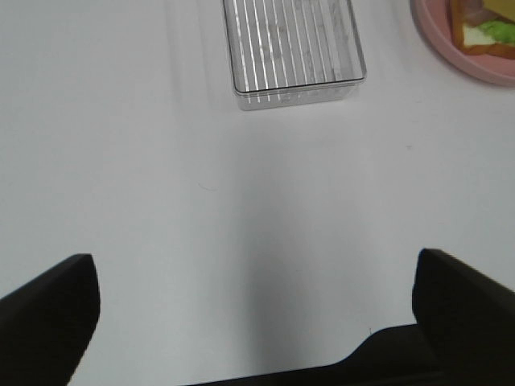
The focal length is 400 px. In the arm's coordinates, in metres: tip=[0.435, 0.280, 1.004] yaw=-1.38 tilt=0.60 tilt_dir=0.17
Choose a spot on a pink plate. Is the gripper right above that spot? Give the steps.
Pink plate: at (491, 68)
Spot straight below the gripper: (243, 275)
Gap right in the image ≈ 0.268 m
Gap up in the image ≈ 0.226 m
Image right, in the arm's axes = (cos(yaw), sin(yaw)) = (cos(-1.38), sin(-1.38)) = (0.190, -0.982)
Image up, in the arm's axes = (-sin(yaw), cos(yaw)) = (0.982, 0.190)
Move = gap right * image right + gap up * image up = 0.268 * (0.190, -0.982) + 0.226 * (0.982, 0.190) = (0.273, -0.220) m
Target = tip + move = (0.435, 0.280) + (0.273, -0.220) = (0.708, 0.060) m
Length of the move = sqrt(0.273^2 + (-0.220)^2) = 0.351 m
Lined up (within 0.02 m)? 0.351 >= 0.02, so no
